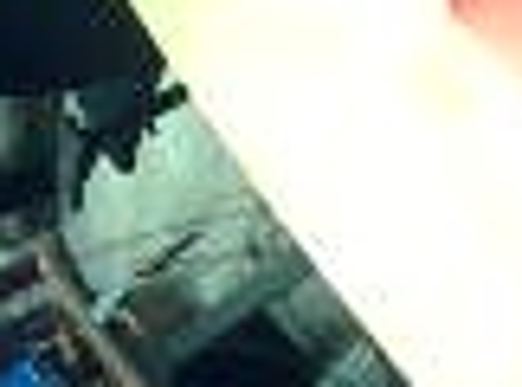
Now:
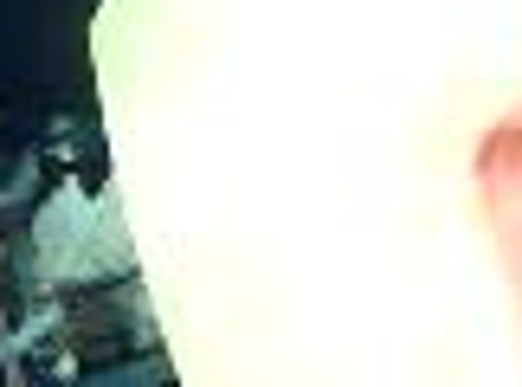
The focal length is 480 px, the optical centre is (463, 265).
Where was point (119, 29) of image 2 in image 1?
out of view
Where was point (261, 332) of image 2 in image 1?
[344, 91]
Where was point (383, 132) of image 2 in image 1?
out of view
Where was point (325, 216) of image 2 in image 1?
out of view
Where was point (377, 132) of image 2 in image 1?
out of view
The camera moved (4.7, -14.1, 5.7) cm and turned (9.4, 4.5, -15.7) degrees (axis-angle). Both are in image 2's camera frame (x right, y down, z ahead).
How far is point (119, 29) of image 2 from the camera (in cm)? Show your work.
In image 1: out of view, so can't triangulate
Depth ≈ 35.2 cm
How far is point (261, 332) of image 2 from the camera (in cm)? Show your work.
In image 1: (344, 91)
Lens distortion: too large to triangulate
Depth ≈ 30.0 cm
